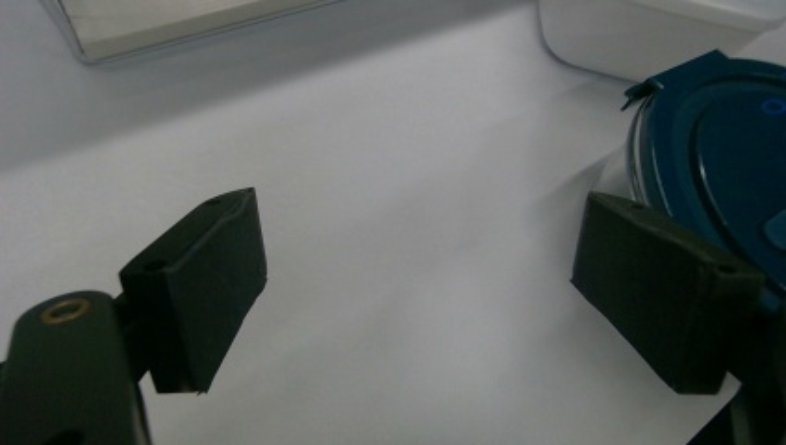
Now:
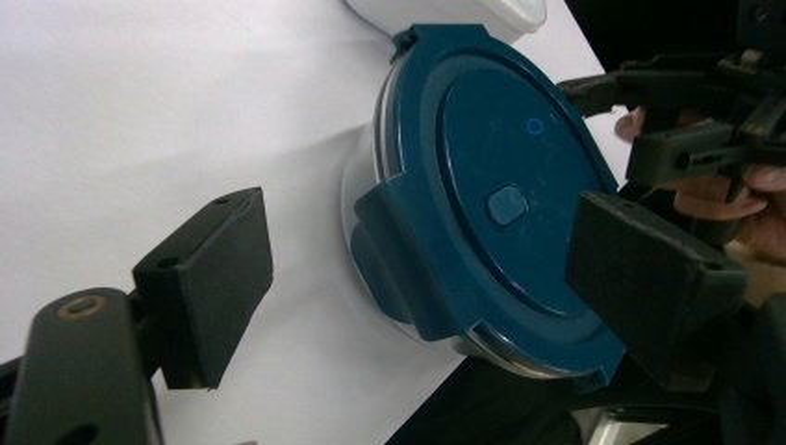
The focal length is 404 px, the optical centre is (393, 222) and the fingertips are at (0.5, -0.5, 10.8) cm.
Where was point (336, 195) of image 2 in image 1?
[580, 229]
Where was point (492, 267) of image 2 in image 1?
[774, 288]
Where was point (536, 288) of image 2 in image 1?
out of view
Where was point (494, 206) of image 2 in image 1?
[772, 232]
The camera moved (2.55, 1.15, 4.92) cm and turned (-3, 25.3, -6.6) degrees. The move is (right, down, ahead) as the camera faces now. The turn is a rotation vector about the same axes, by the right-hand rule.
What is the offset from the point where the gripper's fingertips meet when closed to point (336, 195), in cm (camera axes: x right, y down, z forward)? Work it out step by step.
Same point in image 1: (580, 229)
Lens distortion: small
Corrected for the turn = (580, 229) rotated by (3, -25.3, 6.6) degrees = (389, 218)
Disparity in x = 389 − 336 = 53 px
Pixels from centre = 389 − 393 = -4 px
Depth = (focal length × move right − pixels from centre × move ahead) ÷ disparity = (404 × 2.55 − (-4) × 4.92) ÷ 53 = (1030.2 − (-19.68)) ÷ 53 = 1049.88 ÷ 53 = 19.8 cm
Right of the camera = (x − centre x) × depth ÷ focal length = (336 − 393) × 19.8 ÷ 404 = -2.8 cm
Down from the camera = (y − centre y) × depth ÷ focal length = (195 − 222) × 19.8 ÷ 404 = -1.3 cm
Offset = (right, down, depth) − fingertips = (-2.8, -1.3, 19.8) − (0.5, -0.5, 10.8) = (-3.3, -0.8, 9.0) cm
Between the fingers? no
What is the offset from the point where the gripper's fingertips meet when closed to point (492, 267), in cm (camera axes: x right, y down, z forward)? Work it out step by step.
Same point in image 1: (774, 288)
Lens distortion: small, but the point shifts too little to triangulate reliably
Depth by eye ≈ 13.3 cm
Right of the camera = (x − centre x) × depth ÷ focal length = (492 − 393) × 13.3 ÷ 404 = 3.3 cm
Down from the camera = (y − centre y) × depth ÷ focal length = (267 − 222) × 13.3 ÷ 404 = 1.5 cm
Offset = (right, down, depth) − fingertips = (3.3, 1.5, 13.3) − (0.5, -0.5, 10.8) = (2.8, 2.0, 2.5) cm
Between the fingers? no
